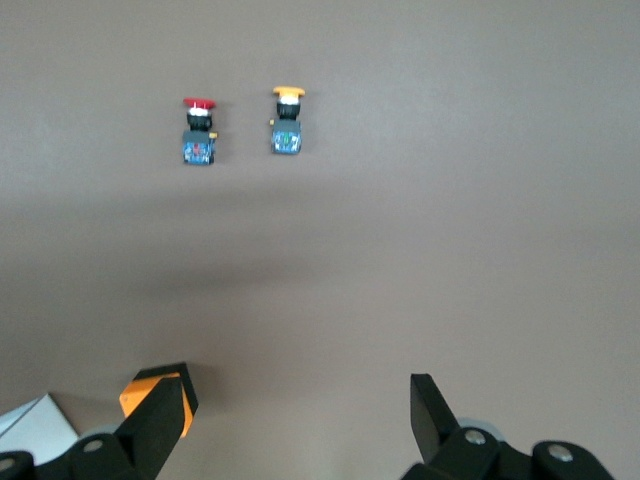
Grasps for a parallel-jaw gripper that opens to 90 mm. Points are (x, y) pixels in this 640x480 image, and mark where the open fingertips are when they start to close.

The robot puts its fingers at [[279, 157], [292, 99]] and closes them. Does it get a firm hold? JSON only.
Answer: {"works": false, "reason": "finger_hits_object"}

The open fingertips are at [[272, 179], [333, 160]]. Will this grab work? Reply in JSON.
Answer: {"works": false, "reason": "misses"}

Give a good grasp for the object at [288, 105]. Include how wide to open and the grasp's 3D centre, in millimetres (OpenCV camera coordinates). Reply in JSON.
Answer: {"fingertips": [[267, 120], [309, 123]], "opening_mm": 53, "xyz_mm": [-43, -151, 489]}

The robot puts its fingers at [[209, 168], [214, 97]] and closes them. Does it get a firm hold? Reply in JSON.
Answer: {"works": true}

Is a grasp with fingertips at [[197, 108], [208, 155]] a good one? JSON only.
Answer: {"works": false, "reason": "too_narrow"}

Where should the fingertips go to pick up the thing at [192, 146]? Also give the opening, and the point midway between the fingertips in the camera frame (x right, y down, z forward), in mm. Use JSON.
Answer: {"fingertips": [[179, 129], [226, 135]], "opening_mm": 59, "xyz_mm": [-151, -138, 489]}

